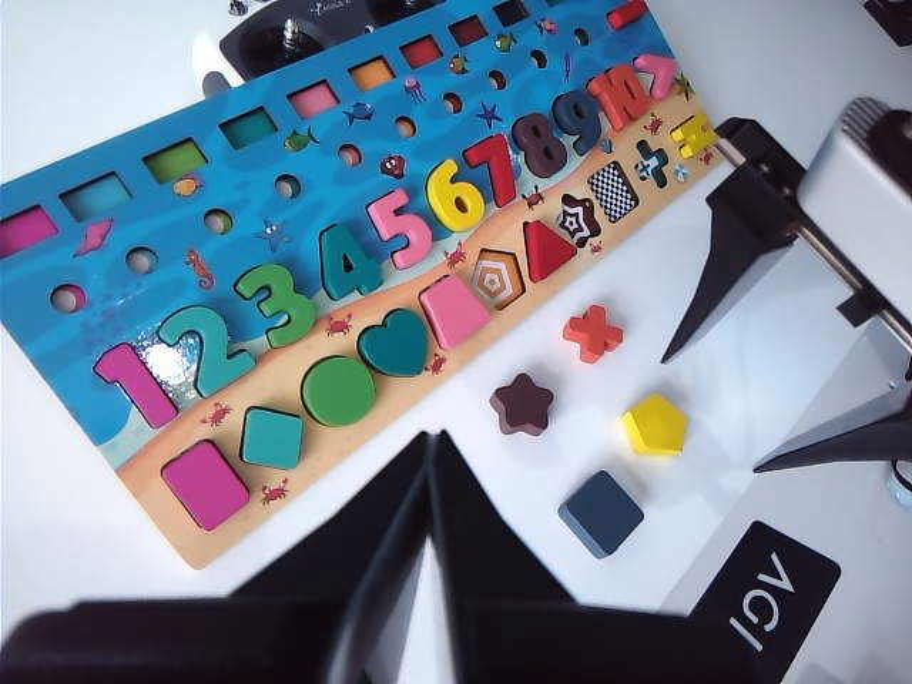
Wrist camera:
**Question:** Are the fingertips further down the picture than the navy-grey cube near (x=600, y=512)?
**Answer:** No.

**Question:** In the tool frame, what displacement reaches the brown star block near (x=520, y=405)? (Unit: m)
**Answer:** The hand-frame displacement from the fingertips to the brown star block near (x=520, y=405) is 0.027 metres to the right, 0.106 metres down and 0.183 metres forward.

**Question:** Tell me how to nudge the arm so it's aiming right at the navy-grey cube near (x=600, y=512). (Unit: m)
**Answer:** 0.070 metres to the right and 0.153 metres down in the tool frame.

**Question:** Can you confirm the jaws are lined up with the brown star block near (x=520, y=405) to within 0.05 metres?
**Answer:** No

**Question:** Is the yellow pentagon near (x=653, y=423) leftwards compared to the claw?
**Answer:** No

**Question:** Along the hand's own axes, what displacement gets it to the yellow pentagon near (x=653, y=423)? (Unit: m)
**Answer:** In the end effector's own frame, reaching the yellow pentagon near (x=653, y=423) takes a move of 0.103 metres to the right, 0.126 metres down and 0.199 metres forward.

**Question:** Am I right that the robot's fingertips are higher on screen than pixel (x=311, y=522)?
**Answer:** Yes.

